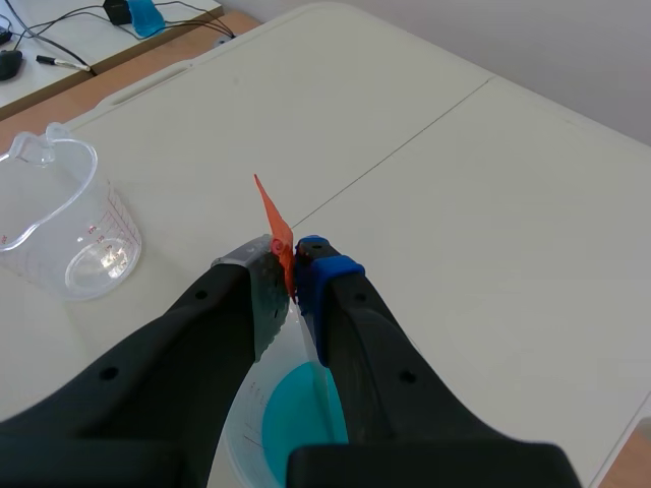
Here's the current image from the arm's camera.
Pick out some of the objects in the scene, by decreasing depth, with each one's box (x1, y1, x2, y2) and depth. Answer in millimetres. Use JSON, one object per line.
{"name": "cup with teal liquid", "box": [224, 304, 348, 488], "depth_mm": 231}
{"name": "clear plastic measuring cup", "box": [0, 124, 141, 300], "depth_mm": 231}
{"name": "blue plastic object", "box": [261, 363, 348, 486], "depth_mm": 230}
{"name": "blue plastic object", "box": [295, 236, 365, 366], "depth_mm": 108}

